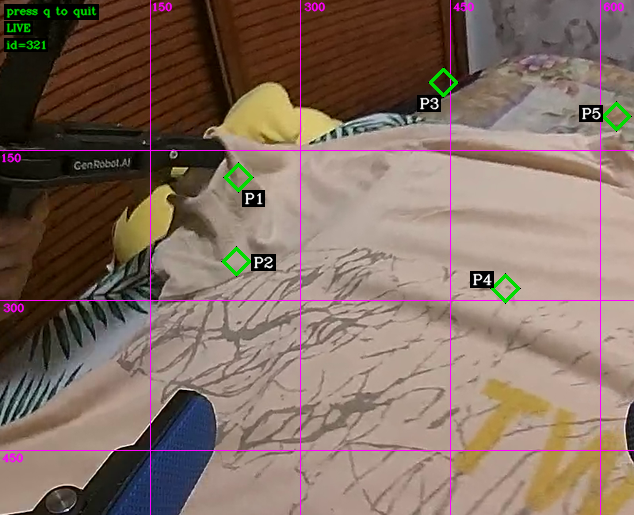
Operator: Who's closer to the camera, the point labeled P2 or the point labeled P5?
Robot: the point labeled P2
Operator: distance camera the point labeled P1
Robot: around 0.380 meters
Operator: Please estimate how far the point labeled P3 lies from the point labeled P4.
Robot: around 1.201 meters
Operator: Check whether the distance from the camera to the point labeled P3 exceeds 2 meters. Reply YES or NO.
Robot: NO
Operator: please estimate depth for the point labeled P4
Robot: around 0.257 meters
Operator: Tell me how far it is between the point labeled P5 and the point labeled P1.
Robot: around 1.017 meters
